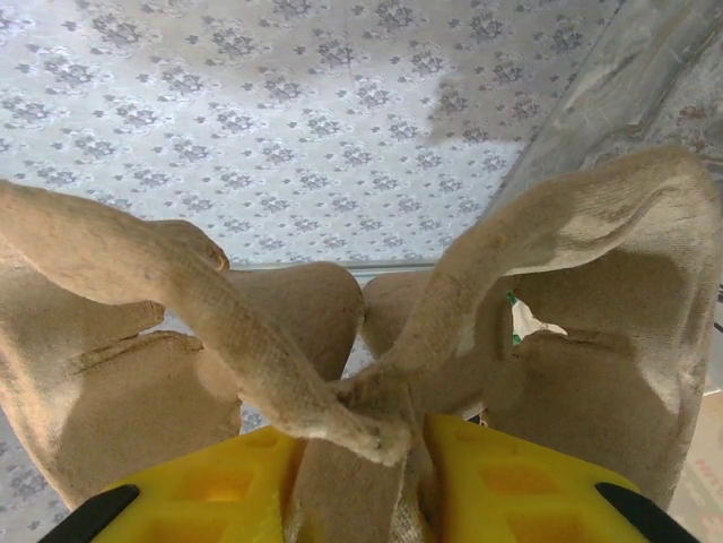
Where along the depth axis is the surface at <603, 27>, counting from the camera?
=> It's roughly 610 millimetres from the lens.
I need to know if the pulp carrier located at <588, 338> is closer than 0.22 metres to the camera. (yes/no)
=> Yes
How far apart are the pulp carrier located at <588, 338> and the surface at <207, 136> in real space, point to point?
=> 639 millimetres
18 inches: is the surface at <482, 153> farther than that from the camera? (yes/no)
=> Yes
